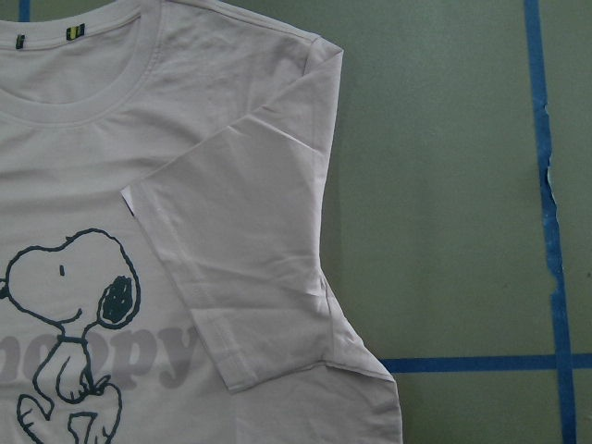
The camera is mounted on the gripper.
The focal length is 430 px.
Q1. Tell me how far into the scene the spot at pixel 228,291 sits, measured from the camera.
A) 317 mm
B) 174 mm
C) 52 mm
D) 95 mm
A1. A)

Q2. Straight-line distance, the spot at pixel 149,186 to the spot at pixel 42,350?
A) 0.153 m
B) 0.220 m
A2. A)

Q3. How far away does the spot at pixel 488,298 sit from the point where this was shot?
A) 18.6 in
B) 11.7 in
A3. B)

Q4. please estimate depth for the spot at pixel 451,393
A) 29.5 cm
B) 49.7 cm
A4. A)

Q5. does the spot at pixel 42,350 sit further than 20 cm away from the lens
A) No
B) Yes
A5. B)

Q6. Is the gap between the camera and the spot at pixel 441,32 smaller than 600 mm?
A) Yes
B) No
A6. A)

